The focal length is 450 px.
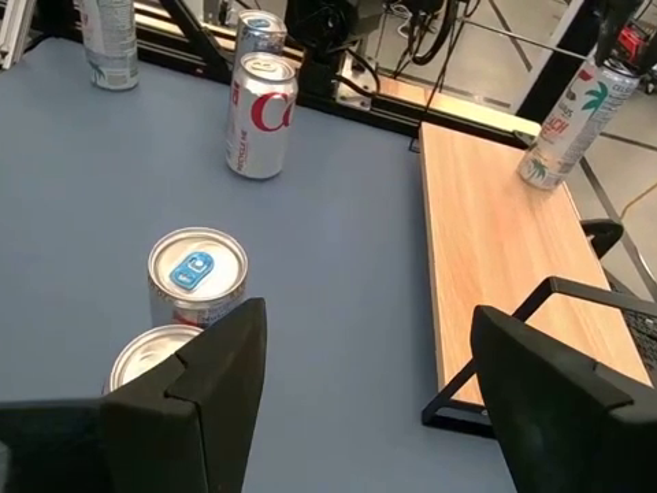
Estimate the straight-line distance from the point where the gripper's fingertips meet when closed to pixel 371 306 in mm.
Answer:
315

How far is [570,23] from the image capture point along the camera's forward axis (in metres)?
1.56

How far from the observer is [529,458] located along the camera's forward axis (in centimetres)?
7.9

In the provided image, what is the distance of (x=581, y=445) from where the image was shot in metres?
0.07

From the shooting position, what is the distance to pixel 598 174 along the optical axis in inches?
101.46

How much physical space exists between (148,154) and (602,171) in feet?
9.31

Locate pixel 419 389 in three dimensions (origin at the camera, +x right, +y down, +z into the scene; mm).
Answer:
(76, 120, 369)

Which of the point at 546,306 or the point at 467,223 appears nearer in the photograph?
the point at 546,306

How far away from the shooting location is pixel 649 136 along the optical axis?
3200mm

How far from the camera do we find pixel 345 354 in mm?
377

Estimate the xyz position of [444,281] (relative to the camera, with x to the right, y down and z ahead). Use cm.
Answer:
(10.6, 3.2, 40.4)

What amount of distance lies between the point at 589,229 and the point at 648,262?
196.9cm

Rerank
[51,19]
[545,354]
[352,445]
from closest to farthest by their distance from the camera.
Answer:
[545,354] → [352,445] → [51,19]

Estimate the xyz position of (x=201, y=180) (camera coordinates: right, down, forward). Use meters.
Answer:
(-0.137, -0.072, 0.484)

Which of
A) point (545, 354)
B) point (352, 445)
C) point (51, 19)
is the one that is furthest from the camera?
point (51, 19)

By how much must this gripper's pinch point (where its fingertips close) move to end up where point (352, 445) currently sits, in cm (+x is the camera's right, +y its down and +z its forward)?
(0.5, 12.5, 21.0)

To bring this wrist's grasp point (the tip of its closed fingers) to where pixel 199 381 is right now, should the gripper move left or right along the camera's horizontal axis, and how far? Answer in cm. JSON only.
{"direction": "left", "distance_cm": 3.1}

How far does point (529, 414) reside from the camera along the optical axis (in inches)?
3.08

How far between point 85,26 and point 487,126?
56.9cm

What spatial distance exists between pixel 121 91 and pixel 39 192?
8.07 inches

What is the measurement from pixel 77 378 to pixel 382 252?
0.30 m

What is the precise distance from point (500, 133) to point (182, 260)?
1.995ft

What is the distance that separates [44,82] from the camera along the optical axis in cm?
53.6

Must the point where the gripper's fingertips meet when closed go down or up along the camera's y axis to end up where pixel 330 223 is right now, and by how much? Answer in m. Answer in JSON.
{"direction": "up", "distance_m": 0.044}

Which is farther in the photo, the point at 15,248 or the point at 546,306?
the point at 546,306

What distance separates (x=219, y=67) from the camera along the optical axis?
621 mm

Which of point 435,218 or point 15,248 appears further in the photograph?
point 435,218
